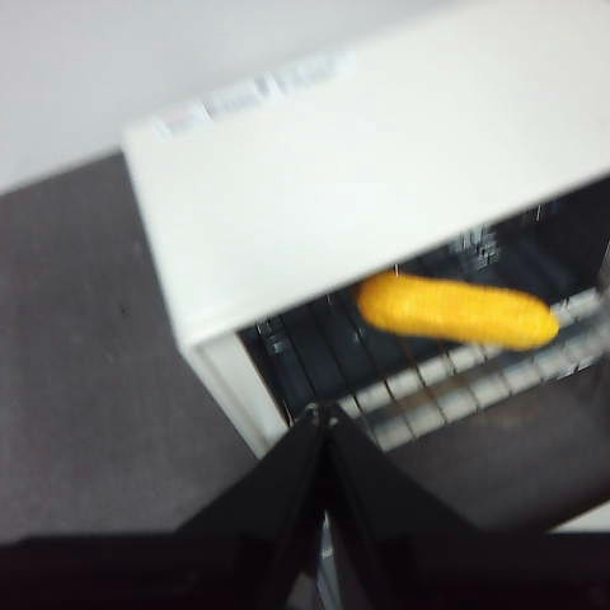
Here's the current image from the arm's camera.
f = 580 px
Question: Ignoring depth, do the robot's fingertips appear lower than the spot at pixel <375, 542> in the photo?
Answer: No.

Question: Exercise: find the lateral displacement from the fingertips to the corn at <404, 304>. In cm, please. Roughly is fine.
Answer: Right: 5cm.

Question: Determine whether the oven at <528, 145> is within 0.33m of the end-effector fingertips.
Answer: Yes.

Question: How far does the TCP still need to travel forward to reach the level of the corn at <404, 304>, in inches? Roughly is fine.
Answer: 9in.

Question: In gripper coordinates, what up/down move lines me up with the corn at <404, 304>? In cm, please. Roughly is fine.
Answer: Down: 5cm.

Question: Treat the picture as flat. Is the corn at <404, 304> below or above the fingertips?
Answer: Above.

